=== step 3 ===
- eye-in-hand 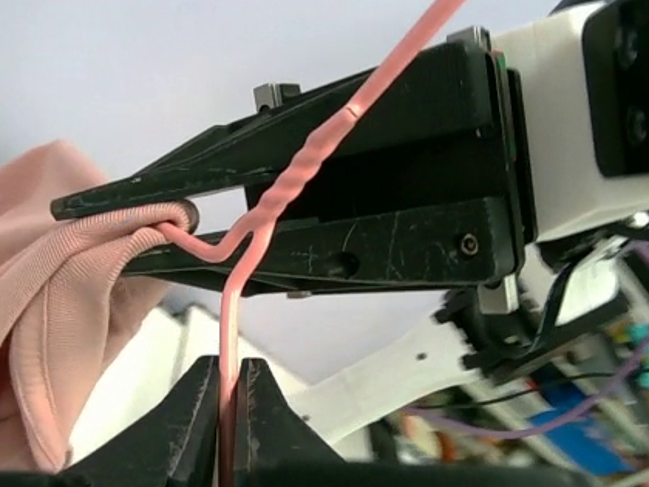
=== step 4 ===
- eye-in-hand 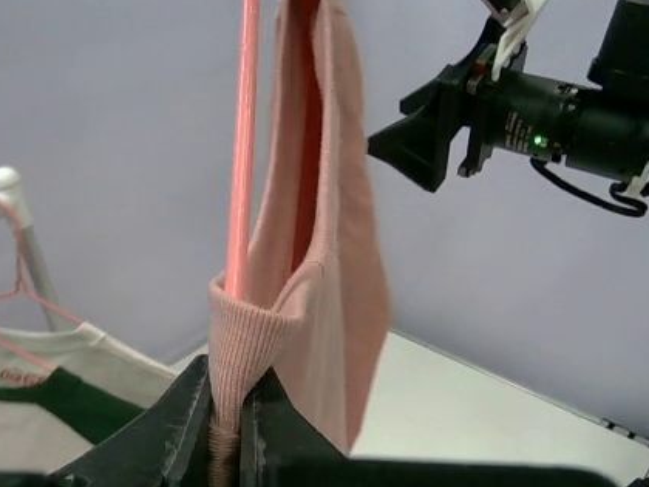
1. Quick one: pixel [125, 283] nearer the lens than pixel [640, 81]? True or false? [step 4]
False
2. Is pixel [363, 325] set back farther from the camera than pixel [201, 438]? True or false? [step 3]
True
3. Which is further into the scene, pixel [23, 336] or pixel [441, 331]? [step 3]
Pixel [441, 331] is the farther one.
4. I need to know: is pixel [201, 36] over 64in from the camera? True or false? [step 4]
False
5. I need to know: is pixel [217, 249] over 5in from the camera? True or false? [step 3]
True
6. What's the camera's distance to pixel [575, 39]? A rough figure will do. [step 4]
I'd say 32in.
